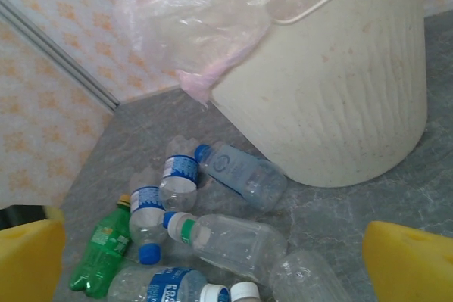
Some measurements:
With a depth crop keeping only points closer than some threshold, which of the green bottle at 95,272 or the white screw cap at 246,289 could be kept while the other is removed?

The white screw cap.

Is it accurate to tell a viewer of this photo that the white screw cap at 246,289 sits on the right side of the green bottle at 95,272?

Yes.

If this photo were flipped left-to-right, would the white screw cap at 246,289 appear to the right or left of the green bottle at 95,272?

Left.

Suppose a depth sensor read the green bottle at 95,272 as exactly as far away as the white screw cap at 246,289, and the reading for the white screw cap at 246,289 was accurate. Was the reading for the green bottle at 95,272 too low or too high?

Too low.

